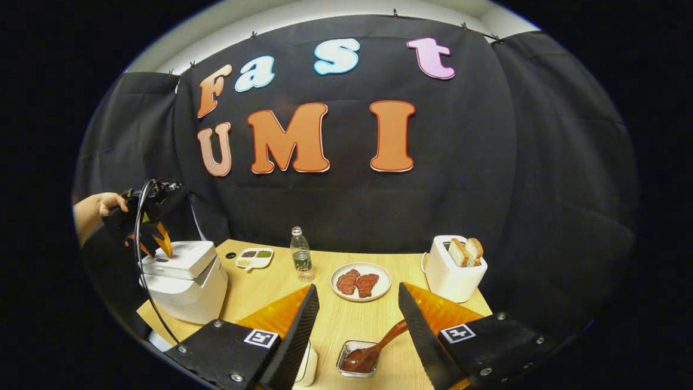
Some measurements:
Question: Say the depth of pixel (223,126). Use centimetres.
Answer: 76.2cm.

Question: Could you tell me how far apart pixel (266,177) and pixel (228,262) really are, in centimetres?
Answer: 46.9cm.

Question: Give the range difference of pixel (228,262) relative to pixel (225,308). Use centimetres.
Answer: 27.9cm.

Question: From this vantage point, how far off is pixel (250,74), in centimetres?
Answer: 66.3cm.

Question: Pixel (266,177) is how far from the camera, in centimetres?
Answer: 80.5cm.

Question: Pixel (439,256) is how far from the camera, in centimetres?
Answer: 47.0cm.

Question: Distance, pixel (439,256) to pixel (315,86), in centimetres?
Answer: 80.2cm.

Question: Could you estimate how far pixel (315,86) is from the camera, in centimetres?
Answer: 64.5cm.

